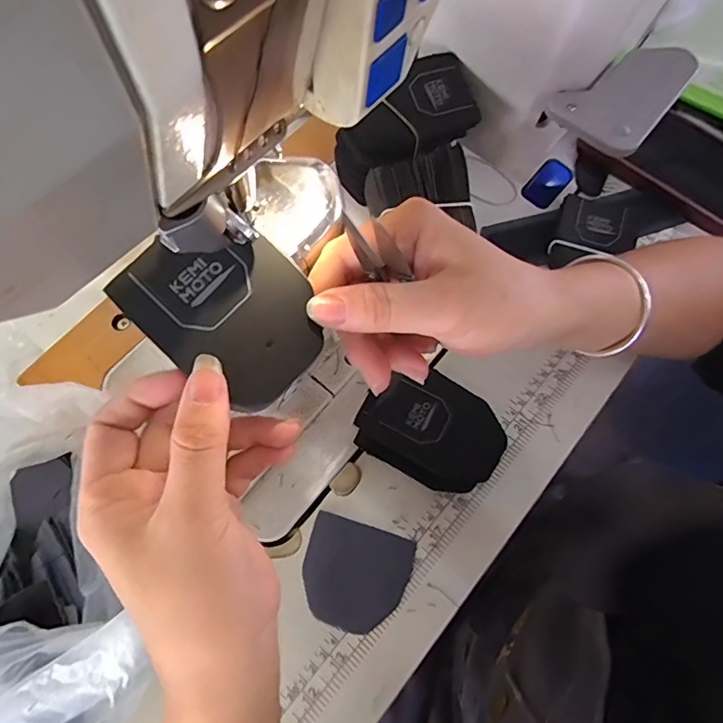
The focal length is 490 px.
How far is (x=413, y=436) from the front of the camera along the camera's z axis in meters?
0.33

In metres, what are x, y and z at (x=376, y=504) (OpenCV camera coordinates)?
(0.011, 0.101, 0.345)

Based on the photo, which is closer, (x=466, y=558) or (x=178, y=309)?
(x=178, y=309)

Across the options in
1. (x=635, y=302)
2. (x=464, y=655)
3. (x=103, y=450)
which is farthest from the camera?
(x=464, y=655)

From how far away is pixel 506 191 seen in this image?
16.80 inches

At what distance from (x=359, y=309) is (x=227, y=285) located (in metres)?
0.06

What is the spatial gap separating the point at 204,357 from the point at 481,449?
0.21m

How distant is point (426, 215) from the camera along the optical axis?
0.21 metres

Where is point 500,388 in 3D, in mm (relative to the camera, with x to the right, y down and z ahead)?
(106, 20, 370)

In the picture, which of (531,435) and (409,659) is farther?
(531,435)

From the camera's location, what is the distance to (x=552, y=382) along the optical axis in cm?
37.2

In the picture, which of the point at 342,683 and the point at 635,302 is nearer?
the point at 635,302

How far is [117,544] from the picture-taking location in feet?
0.57

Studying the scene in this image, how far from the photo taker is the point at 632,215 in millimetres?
411

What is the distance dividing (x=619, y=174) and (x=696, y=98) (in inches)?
3.99

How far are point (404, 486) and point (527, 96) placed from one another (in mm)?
303

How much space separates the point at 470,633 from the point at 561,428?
205mm

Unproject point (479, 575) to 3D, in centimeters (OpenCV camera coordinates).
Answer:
(7.9, 14.3, 32.6)

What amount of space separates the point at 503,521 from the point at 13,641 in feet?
0.98

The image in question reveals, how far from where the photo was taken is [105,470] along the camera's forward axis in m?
0.19

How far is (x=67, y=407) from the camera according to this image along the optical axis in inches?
12.26

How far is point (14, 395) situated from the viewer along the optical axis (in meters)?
0.31

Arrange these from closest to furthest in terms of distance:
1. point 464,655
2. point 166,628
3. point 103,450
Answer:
1. point 166,628
2. point 103,450
3. point 464,655
